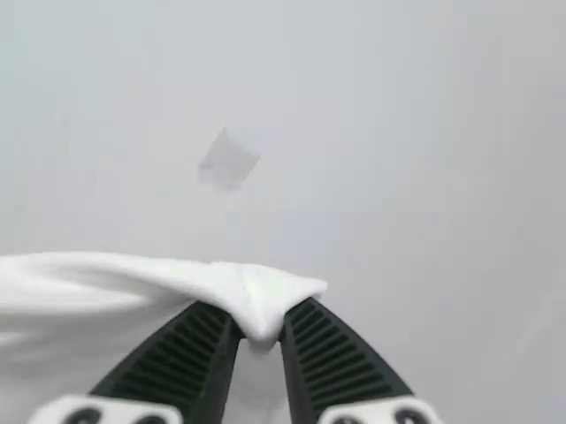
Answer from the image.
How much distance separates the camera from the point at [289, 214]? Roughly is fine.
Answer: 50 centimetres
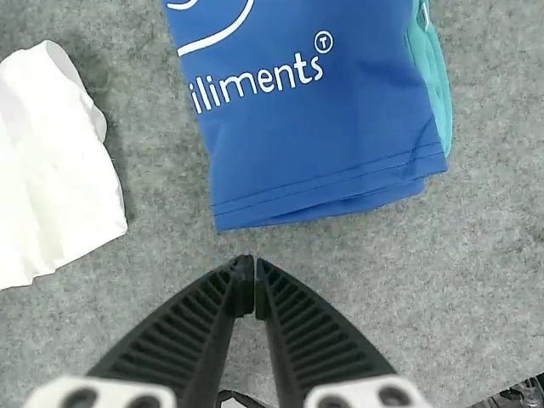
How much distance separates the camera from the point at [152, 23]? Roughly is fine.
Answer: 26 centimetres
